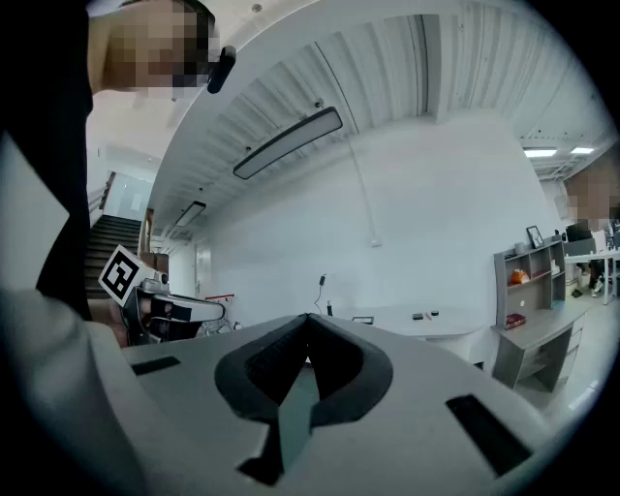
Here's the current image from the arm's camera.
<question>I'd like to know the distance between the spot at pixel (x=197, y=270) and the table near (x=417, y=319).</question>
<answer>Around 4.117 m</answer>
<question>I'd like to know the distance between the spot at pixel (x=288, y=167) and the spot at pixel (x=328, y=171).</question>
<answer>Around 0.640 m</answer>
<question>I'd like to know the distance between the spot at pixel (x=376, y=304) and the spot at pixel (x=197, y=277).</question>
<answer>Around 3.814 m</answer>
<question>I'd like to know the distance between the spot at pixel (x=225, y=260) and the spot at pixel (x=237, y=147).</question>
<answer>Around 1.810 m</answer>
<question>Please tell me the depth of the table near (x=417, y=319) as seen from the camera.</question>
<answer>Around 0.729 m</answer>
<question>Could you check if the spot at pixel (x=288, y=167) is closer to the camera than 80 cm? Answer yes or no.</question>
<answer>No</answer>
